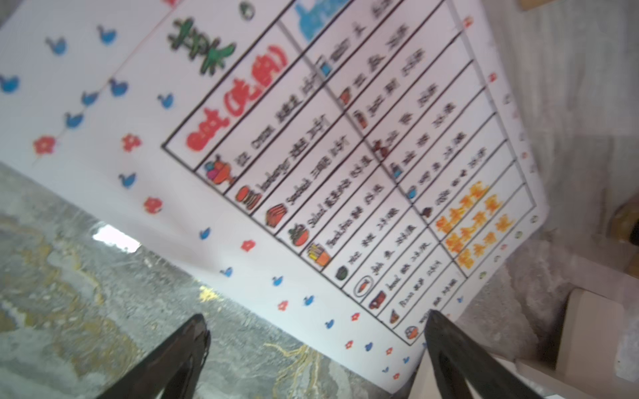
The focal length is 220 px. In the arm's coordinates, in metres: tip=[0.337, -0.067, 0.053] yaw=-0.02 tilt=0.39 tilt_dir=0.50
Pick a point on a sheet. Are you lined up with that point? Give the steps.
Sheet: at (298, 142)
Going straight down, the gripper lands at: (294, 269)
Gap right in the image ≈ 0.004 m
Gap up in the image ≈ 0.069 m
Image right, in the arm's axes = (cos(yaw), sin(yaw)) = (cos(-0.02), sin(-0.02)) = (1.000, -0.020)
Image up, in the arm's axes = (-sin(yaw), cos(yaw)) = (0.020, 1.000)
Move = gap right × image right + gap up × image up = 0.004 × (1.000, -0.020) + 0.069 × (0.020, 1.000) = (0.005, 0.069) m
New position = tip + move = (0.337, -0.067) + (0.005, 0.069) = (0.342, 0.002) m
Length of the move = √(0.005² + 0.069²) = 0.069 m
Lined up (within 0.02 m)? 0.069 ≥ 0.02, so no
